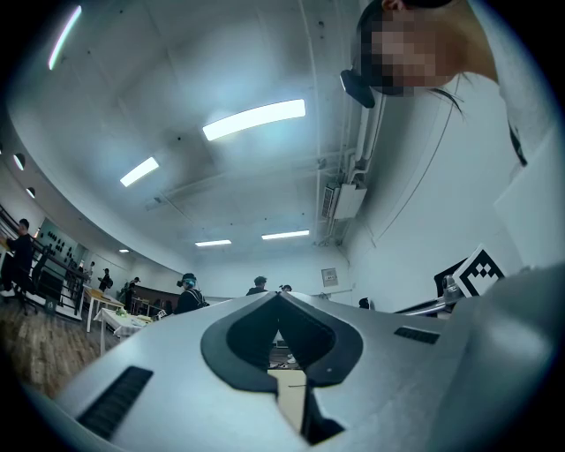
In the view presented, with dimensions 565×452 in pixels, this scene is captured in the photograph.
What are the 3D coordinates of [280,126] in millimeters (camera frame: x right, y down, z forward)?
(-18, -1686, 1949)

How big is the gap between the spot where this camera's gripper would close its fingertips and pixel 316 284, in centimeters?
442.5

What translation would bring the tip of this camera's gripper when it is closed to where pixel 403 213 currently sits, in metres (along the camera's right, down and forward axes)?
(1.880, -0.250, 1.525)

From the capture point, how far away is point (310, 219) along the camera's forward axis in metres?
3.930

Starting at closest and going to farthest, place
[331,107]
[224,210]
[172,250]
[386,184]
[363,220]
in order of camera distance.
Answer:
[331,107] < [386,184] < [363,220] < [224,210] < [172,250]

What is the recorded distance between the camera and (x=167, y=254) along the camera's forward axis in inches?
146.25

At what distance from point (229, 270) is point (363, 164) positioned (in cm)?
516.9

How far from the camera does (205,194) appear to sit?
288.6 centimetres

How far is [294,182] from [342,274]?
327.0 centimetres

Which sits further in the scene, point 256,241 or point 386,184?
point 256,241

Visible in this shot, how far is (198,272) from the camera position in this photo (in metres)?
4.793

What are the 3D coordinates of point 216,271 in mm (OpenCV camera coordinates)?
(-2514, 1783, 4732)

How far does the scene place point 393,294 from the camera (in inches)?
73.23

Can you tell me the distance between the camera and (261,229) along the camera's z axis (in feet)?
13.786

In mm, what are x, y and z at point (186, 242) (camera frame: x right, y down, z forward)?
(-3766, 660, 4627)

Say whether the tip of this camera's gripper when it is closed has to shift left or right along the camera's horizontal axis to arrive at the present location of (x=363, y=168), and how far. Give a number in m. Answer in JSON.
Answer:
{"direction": "right", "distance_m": 1.394}

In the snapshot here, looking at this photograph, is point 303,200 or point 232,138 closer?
point 232,138

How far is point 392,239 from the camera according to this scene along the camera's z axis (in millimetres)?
1943

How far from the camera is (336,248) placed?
4.468m

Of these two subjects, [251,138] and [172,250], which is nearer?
[251,138]

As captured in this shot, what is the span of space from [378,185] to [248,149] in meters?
2.584

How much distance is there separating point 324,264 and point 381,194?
289.4 centimetres

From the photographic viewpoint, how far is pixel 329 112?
5.693ft

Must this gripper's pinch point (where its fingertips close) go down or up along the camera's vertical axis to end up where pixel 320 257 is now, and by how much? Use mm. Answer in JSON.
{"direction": "down", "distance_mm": 1036}

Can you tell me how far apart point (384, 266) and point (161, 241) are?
20.323 feet

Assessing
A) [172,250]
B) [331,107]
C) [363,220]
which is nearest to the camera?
[331,107]

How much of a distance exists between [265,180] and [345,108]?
1.970 metres
